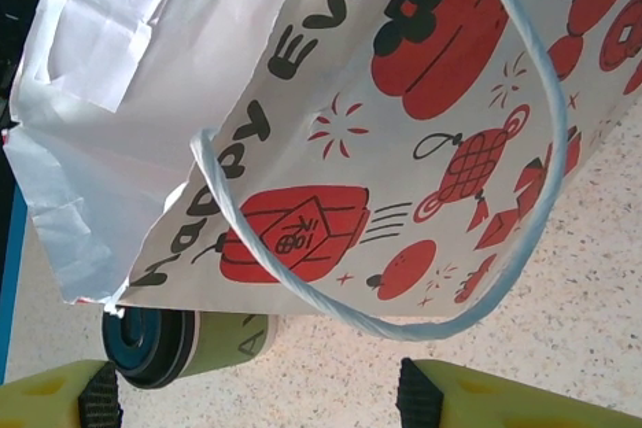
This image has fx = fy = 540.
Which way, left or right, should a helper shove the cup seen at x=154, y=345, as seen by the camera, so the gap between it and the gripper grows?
left
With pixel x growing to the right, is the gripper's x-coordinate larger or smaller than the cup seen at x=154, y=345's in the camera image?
larger
